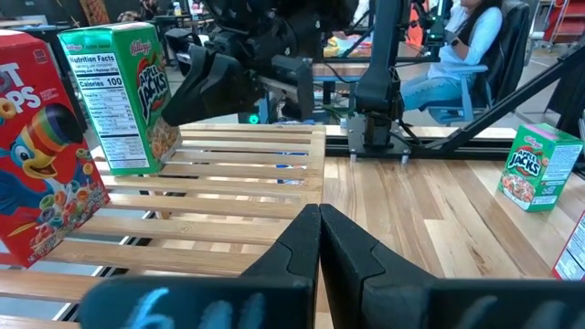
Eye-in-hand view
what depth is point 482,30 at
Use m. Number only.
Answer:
1.759
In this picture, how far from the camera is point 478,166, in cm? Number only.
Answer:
59.9
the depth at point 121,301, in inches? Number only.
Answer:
1.4
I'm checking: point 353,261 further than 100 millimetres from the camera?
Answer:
No.
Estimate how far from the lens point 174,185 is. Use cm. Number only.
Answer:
25.1
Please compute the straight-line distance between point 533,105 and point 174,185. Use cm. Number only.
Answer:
390.5
